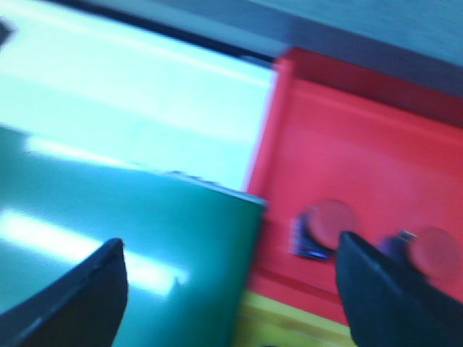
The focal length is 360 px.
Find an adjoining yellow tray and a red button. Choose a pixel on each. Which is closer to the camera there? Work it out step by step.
Adjoining yellow tray: at (268, 322), depth ≈ 30.4 cm
Red button: at (331, 217), depth ≈ 26.7 cm
Depths: 26.7 < 30.4
Closer to the camera: red button
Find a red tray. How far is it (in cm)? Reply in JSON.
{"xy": [346, 146], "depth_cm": 37.2}
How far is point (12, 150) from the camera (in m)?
0.272
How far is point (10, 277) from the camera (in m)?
0.244
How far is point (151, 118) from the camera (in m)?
0.367
